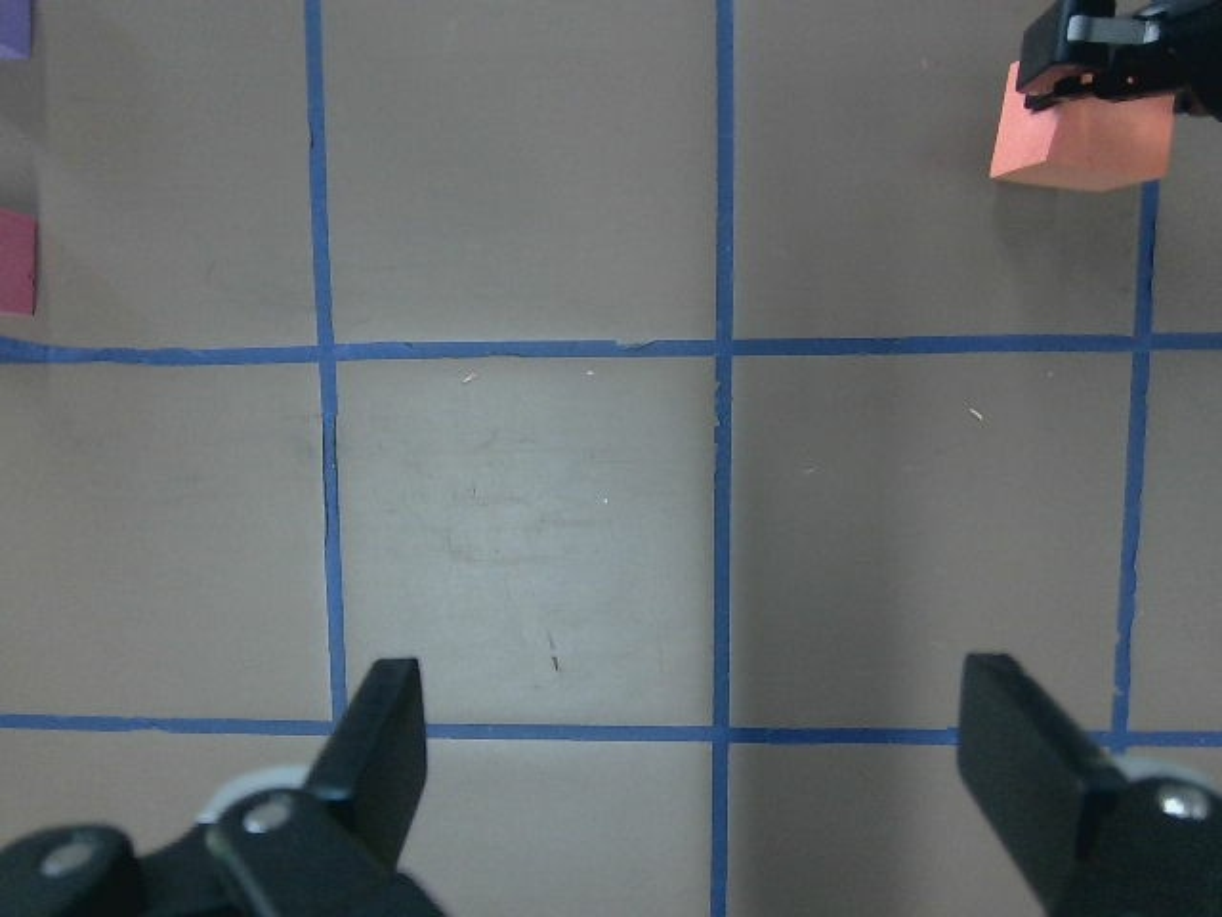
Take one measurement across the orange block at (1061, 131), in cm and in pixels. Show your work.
Physical size ≈ 8.1 cm
Edge pixels: (1001, 120), (1168, 152)
Size in pixels = sqrt((1168 - 1001)^2 + (152 - 120)^2) = 170 px
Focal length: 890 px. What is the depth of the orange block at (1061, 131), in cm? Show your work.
Distance from the camera = focal length * physical size / size in pixels = 890 * 8.1 / 170 = 42.4 cm
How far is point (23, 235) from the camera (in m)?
0.531
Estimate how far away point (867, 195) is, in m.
0.510
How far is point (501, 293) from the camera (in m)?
0.528
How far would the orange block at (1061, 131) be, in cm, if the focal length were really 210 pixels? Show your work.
Distance from the camera = focal length * physical size / size in pixels = 210 * 8.1 / 170 = 10.0 cm
